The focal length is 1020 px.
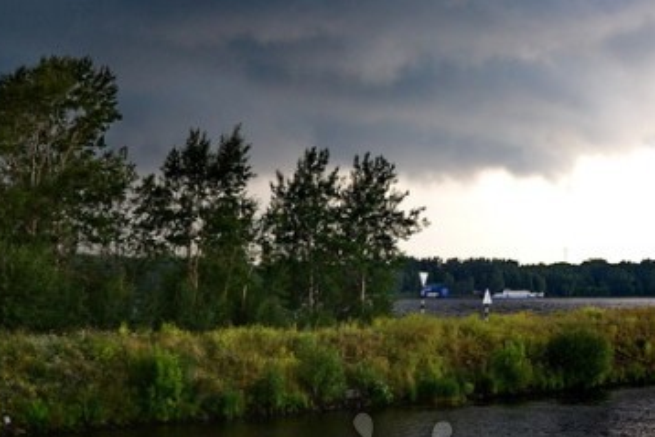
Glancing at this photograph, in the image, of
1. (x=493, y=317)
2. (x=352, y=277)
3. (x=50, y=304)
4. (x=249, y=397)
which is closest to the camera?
(x=249, y=397)

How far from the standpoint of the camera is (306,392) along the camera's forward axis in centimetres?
4462

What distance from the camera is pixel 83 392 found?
39.5m

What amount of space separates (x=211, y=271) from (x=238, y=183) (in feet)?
21.8

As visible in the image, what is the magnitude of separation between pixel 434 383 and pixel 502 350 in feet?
20.2

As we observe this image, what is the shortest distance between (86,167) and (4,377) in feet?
102

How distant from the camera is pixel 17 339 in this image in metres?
42.1

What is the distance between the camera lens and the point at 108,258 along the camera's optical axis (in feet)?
234

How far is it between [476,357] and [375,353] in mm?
6350

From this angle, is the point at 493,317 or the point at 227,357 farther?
the point at 493,317

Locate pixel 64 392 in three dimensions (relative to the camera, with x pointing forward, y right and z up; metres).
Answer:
(39.33, -9.66, -6.43)

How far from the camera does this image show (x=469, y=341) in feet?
182

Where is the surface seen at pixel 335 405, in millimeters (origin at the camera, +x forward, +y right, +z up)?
(45068, 416, -8125)

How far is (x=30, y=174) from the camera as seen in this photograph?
6949 cm

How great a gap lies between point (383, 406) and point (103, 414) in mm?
12694

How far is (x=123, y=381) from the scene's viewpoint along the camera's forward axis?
134ft

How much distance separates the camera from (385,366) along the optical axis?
48.7 metres

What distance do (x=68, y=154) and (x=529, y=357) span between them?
34.4 metres

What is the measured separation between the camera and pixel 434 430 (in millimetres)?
38342

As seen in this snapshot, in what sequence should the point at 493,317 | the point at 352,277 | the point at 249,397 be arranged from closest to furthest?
1. the point at 249,397
2. the point at 493,317
3. the point at 352,277

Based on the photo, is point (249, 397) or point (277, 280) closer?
point (249, 397)

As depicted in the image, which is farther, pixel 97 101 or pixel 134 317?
pixel 97 101

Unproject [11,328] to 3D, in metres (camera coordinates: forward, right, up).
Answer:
(53.07, -15.67, -5.45)
